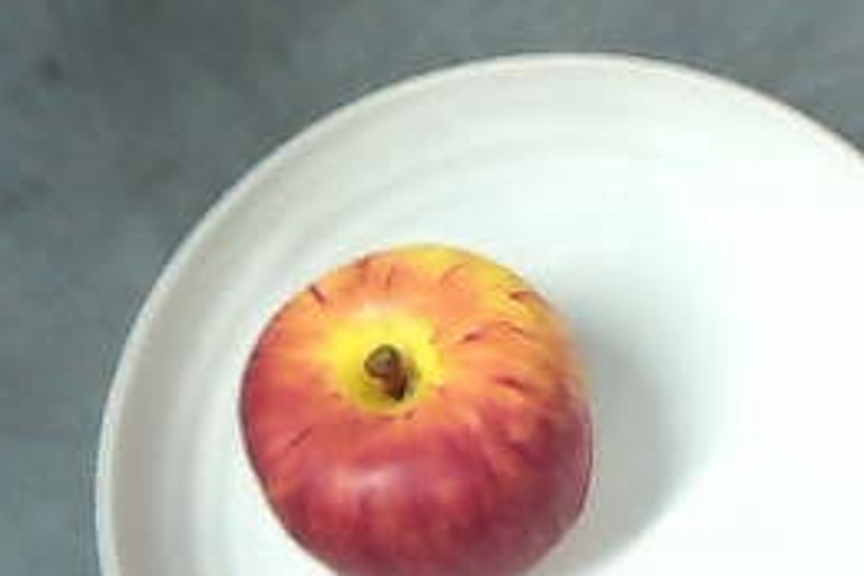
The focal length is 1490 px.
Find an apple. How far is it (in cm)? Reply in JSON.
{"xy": [412, 392], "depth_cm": 28.3}
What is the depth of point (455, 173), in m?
0.369
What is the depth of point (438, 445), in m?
0.278
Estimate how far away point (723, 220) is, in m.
0.366
